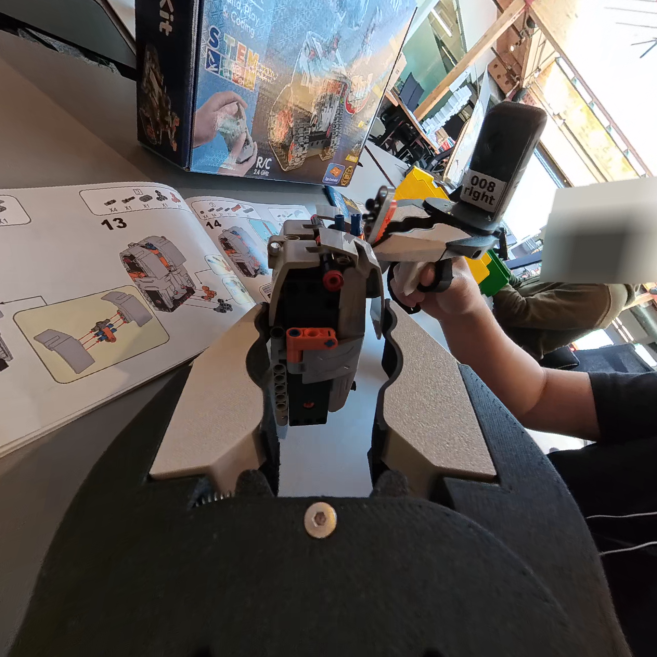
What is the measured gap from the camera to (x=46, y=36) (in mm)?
223

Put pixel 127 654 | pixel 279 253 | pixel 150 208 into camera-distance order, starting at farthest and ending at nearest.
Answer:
1. pixel 150 208
2. pixel 279 253
3. pixel 127 654

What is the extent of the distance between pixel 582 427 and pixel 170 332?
1.651 ft

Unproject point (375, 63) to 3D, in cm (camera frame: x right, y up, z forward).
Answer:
(5.7, 32.5, 33.8)

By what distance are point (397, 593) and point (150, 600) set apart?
37mm

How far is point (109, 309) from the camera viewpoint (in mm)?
151

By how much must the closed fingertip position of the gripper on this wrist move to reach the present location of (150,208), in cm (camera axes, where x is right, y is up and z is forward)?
(-12.0, 6.7, 3.4)

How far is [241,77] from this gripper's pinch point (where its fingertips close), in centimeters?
20.1

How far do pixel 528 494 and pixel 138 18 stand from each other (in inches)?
12.74

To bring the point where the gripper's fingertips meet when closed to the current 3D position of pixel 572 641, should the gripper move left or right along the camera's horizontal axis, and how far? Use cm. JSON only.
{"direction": "right", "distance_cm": 3.4}

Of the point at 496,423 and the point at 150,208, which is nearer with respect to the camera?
the point at 496,423

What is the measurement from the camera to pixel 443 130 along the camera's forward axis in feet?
15.391

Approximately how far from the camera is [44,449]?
11.4 cm

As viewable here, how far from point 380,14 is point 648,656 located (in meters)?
0.657

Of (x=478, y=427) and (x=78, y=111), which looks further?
(x=78, y=111)

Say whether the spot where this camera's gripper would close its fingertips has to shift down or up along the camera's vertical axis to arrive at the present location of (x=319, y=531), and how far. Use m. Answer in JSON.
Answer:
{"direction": "down", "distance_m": 0.053}

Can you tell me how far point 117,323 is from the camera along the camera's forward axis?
0.151 meters

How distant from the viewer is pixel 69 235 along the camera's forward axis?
15.4cm

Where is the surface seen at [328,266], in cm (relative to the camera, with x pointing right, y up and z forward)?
(0.0, 2.5, 11.3)

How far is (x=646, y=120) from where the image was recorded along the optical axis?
167.67 inches

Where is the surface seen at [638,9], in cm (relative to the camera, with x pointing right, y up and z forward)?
(455.2, 468.7, 404.5)

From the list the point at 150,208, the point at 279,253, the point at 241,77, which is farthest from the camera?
the point at 241,77

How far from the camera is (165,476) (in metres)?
0.061

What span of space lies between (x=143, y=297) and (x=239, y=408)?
0.129m

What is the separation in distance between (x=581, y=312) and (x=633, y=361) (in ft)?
1.404

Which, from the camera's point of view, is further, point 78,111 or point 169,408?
point 78,111

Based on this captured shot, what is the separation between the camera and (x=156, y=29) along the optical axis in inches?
7.12
